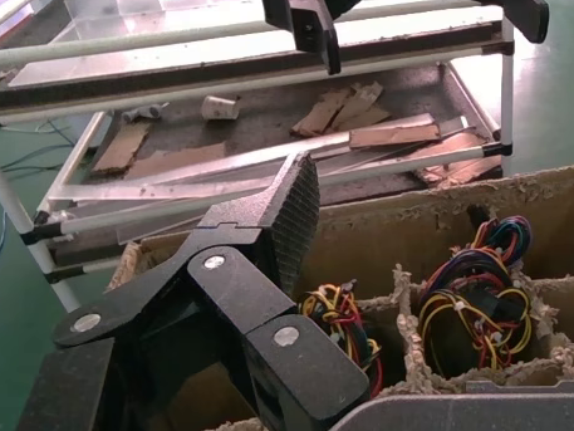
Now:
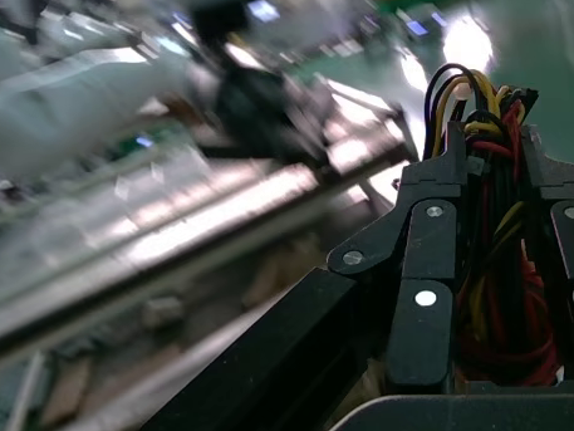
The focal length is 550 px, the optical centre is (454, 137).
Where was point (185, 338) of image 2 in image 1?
[233, 142]
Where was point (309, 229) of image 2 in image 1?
[375, 78]
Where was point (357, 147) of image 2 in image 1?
[451, 16]
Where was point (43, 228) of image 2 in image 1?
out of view
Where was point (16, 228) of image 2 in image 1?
out of view
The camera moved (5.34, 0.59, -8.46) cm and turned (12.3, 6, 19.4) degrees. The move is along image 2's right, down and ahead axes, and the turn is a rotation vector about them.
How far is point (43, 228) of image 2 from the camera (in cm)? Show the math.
In image 1: out of view, so can't triangulate
Estimated depth ≈ 149.4 cm
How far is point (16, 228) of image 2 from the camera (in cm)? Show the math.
In image 1: out of view, so can't triangulate
Estimated depth ≈ 155.4 cm
